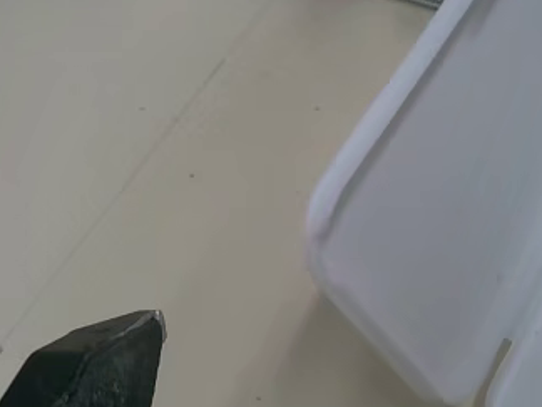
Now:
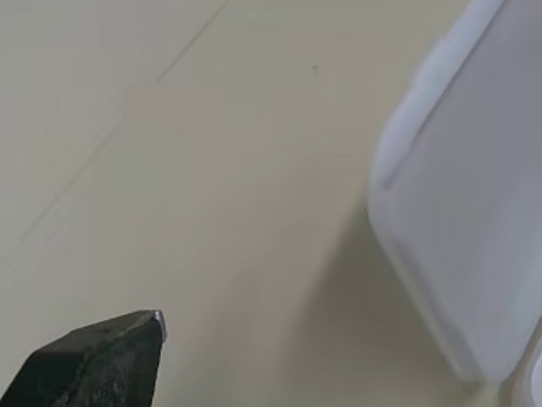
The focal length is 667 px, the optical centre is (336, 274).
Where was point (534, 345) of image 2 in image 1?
[503, 367]
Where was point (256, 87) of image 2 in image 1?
[253, 131]
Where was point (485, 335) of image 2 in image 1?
[448, 361]
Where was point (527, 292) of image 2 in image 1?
[493, 317]
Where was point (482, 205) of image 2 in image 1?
[424, 243]
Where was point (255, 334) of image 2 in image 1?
[247, 364]
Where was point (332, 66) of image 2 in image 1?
[322, 105]
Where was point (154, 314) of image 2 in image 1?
on the gripper
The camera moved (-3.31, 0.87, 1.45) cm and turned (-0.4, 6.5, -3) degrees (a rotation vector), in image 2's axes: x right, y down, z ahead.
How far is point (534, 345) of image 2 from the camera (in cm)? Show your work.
In image 1: (503, 367)
Lens distortion: small
Corrected for the turn = (503, 367) rotated by (0.4, -6.5, 3) degrees = (420, 367)
Parallax in x = 420 − 534 = -114 px
Pixels from centre = 420 − 336 = 84 px
Depth = (focal length × move right − pixels from centre × move ahead) ÷ parallax = (667 × (-3.31) − 84 × 1.45) ÷ (-114) = (-2207.77 − 121.8) ÷ (-114) = -2329.57 ÷ (-114) = 20.4 cm
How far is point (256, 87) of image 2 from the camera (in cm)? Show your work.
In image 1: (253, 131)
Lens distortion: small
Corrected for the turn = (253, 131) rotated by (0.4, -6.5, 3) degrees = (183, 117)
Parallax in x = 183 − 256 = -73 px
Pixels from centre = 183 − 336 = -153 px
Depth = (focal length × move right − pixels from centre × move ahead) ÷ parallax = (667 × (-3.31) − (-153) × 1.45) ÷ (-73) = (-2207.77 − (-221.85)) ÷ (-73) = -1985.92 ÷ (-73) = 27.2 cm
